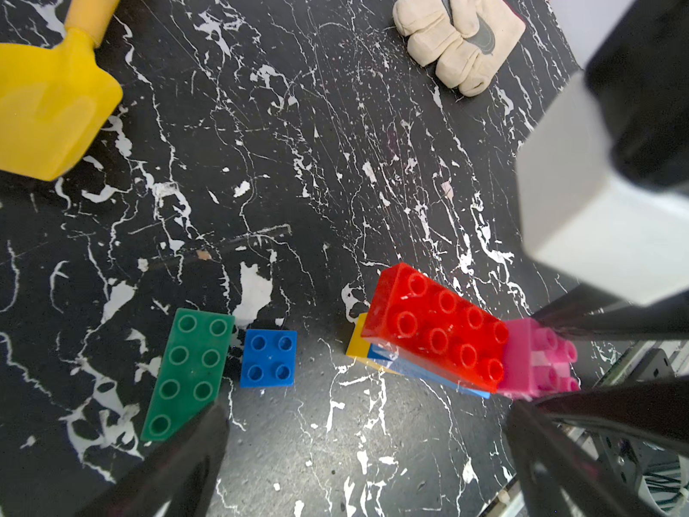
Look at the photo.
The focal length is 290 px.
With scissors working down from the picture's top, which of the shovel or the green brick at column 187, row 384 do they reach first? The shovel.
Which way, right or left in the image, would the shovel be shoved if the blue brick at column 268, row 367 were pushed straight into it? Left.
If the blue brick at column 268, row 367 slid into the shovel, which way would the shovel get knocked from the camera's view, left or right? Left.
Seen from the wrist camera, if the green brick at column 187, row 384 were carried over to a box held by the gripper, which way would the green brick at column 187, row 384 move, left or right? Right.
